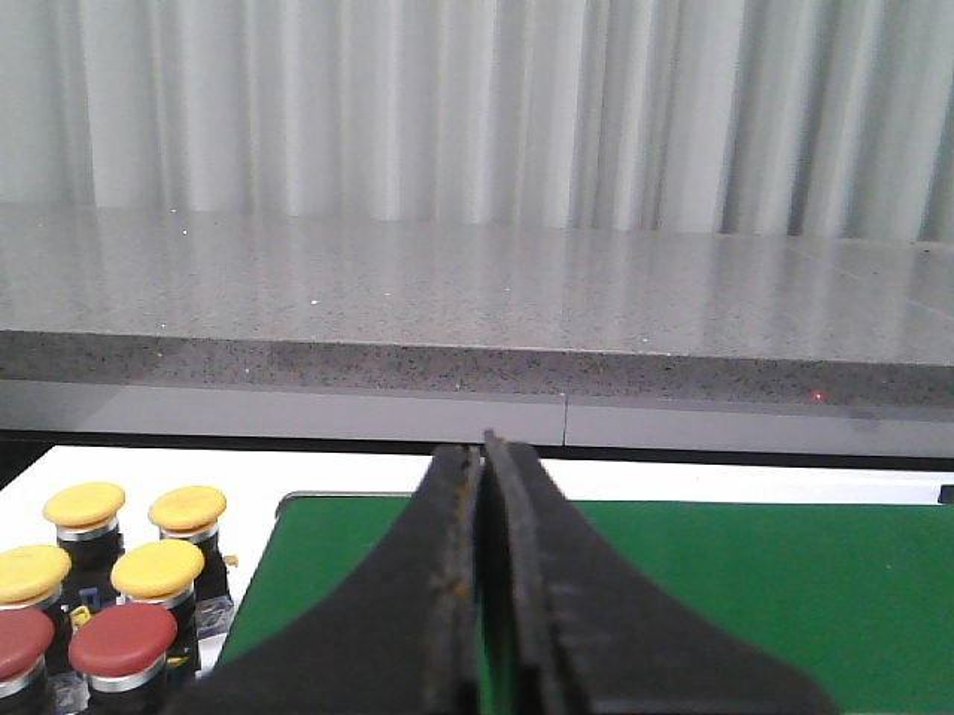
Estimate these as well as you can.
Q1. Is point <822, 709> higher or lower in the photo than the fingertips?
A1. Lower.

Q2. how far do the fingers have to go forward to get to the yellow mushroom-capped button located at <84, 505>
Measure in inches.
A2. 8.9 inches.

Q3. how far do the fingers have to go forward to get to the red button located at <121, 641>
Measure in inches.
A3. 5.1 inches.

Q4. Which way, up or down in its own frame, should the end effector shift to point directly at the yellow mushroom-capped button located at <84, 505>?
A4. Down.

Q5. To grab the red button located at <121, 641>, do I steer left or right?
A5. Left.

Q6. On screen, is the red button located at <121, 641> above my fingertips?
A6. No.

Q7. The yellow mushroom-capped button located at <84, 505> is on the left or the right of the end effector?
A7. Left.

